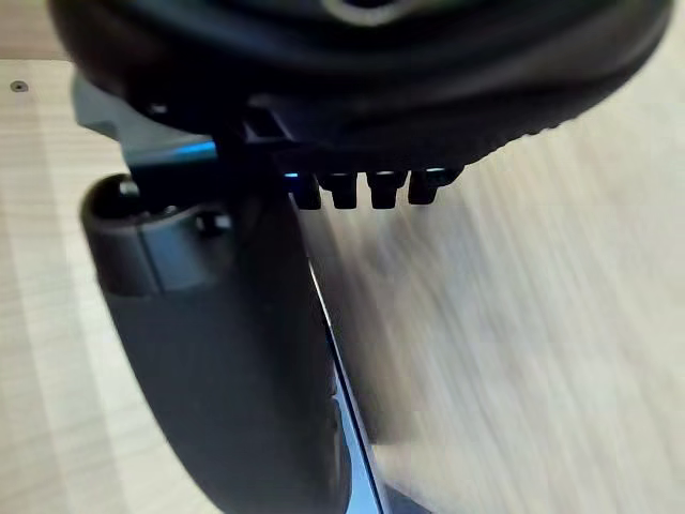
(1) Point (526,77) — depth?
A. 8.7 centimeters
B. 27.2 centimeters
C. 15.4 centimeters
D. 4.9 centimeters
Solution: D.
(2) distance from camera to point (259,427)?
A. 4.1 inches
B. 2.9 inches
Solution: B.
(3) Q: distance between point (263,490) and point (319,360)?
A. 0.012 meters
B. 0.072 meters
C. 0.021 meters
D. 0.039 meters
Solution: D.
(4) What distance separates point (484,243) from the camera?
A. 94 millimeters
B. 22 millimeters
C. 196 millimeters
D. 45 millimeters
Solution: C.
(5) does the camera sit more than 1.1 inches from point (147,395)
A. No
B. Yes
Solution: B.
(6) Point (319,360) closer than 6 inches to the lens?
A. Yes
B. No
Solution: A.
